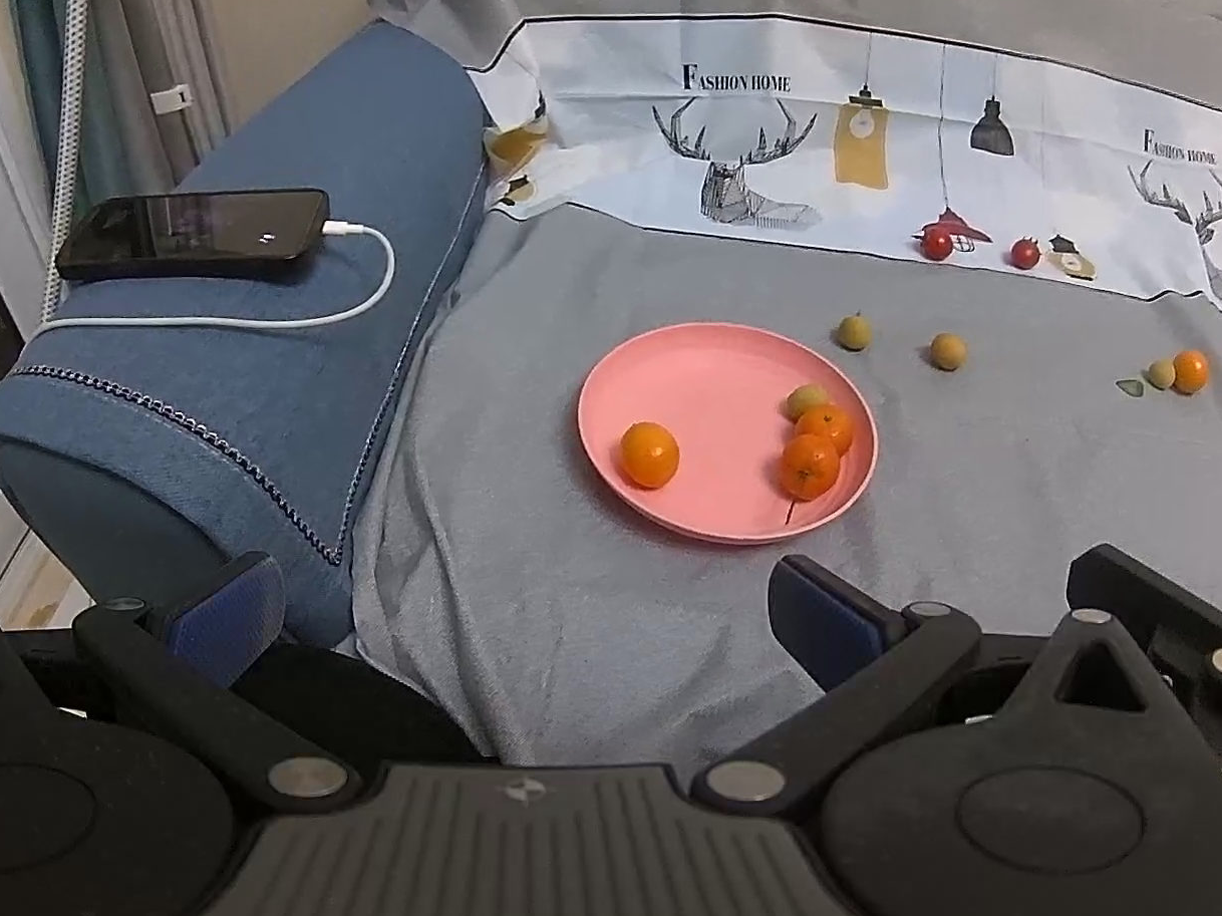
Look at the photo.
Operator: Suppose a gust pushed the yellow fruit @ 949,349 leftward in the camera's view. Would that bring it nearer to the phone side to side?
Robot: yes
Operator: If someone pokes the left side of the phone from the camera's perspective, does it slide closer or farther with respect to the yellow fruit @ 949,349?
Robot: closer
